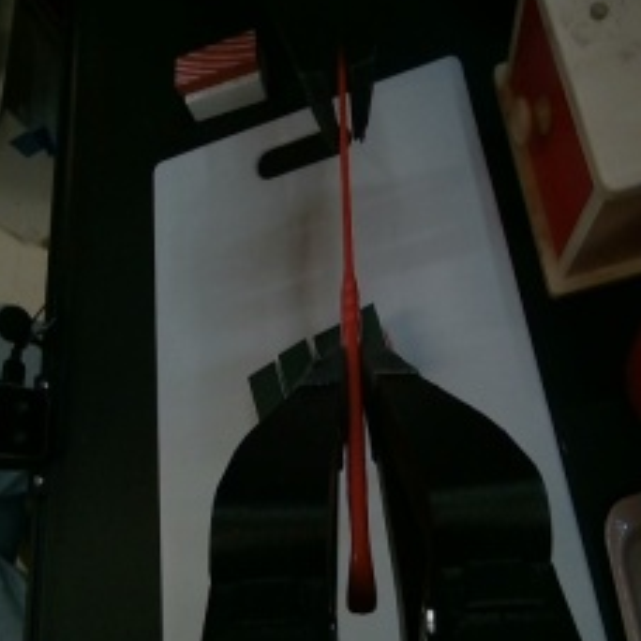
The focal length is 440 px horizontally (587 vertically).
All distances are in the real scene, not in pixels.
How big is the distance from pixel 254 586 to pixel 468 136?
0.33 meters

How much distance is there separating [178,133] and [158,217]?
67 mm

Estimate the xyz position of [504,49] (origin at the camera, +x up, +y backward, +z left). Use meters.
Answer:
(0.166, -0.352, -0.151)

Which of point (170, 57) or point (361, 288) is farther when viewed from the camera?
point (170, 57)

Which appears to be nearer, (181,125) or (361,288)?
(361,288)

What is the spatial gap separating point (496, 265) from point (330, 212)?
0.424ft

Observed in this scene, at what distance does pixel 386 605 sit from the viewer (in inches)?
10.56

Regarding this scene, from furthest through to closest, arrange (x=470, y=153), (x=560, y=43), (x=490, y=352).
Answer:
(x=470, y=153) → (x=490, y=352) → (x=560, y=43)

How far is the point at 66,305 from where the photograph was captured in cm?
39.5

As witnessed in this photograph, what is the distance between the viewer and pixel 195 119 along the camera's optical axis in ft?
1.34

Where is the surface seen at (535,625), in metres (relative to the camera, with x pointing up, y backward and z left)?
(-0.034, -0.065, -0.032)

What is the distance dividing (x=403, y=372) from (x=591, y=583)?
21.2 cm

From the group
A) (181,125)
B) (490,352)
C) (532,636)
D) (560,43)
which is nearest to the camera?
(532,636)

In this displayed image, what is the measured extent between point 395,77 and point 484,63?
0.240 feet

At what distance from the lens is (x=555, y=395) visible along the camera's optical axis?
0.902 ft

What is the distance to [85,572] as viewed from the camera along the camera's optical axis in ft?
1.07

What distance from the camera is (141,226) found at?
39.5cm

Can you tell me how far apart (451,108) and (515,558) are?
0.33 m

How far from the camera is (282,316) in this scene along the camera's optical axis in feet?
1.10

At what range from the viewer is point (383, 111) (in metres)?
0.36

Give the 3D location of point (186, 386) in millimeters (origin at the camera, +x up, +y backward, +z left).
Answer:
(-38, -341, 103)

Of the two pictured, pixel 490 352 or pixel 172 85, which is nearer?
pixel 490 352

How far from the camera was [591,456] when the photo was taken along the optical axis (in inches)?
10.28
